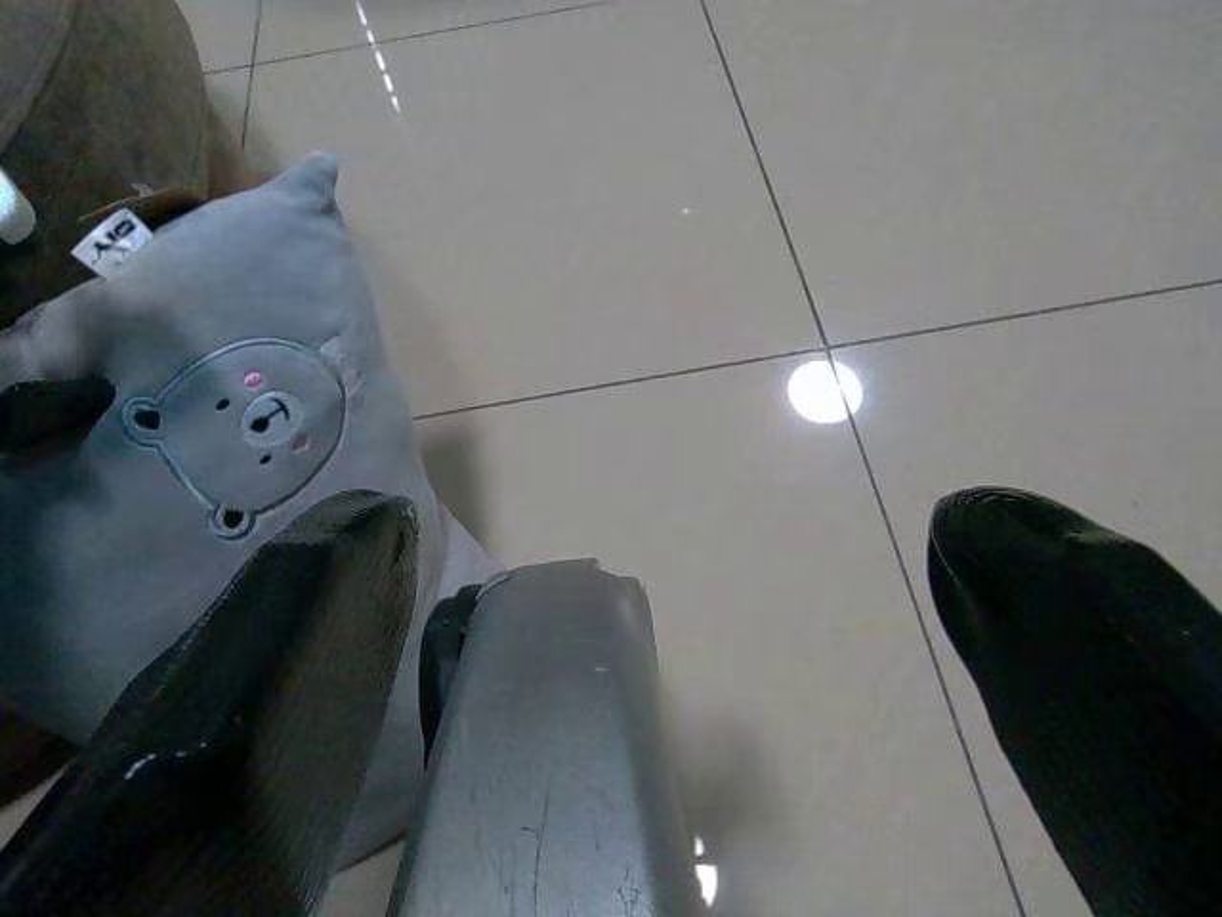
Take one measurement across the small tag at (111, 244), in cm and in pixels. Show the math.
Actual size ≈ 2.8 cm
Endpoints: (90, 266), (137, 218)
Size in the image = √((137 - 90)² + (266 - 218)²) = 67 px
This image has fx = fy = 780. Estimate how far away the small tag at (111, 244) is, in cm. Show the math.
Depth = focal length × actual size / size in the image = 780 × 2.8 / 67 = 32.6 cm
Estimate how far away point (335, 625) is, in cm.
7.3
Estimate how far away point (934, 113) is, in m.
0.836
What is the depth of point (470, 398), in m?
0.710
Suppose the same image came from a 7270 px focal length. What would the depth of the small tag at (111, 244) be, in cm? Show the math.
Depth = focal length × actual size / size in the image = 7270 × 2.8 / 67 = 303.8 cm
